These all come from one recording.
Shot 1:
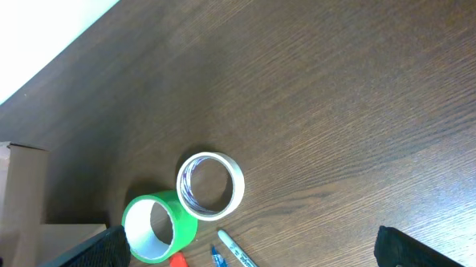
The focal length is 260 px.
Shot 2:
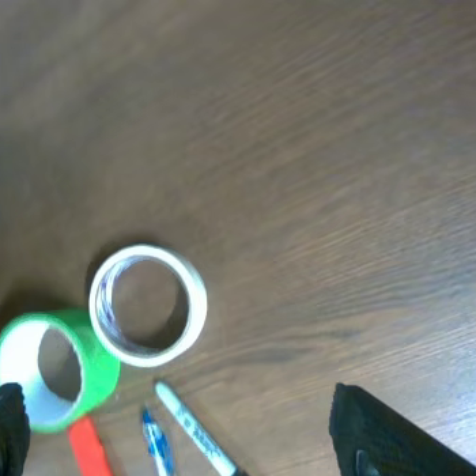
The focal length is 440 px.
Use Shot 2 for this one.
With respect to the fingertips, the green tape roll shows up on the left side of the frame.
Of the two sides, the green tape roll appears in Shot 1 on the left.
